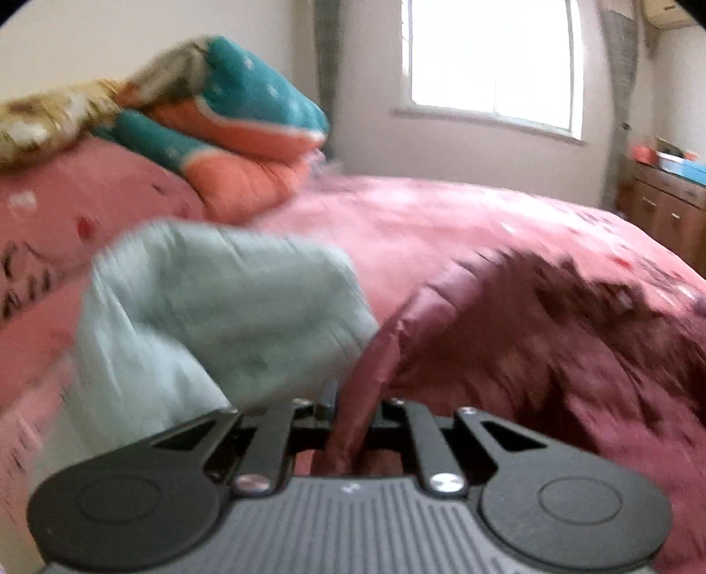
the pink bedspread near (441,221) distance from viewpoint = 818 mm
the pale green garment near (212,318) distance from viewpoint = 260 mm
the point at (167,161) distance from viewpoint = 555 mm
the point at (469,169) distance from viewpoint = 2144 mm
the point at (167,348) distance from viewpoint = 178 mm
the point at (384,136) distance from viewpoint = 2206 mm
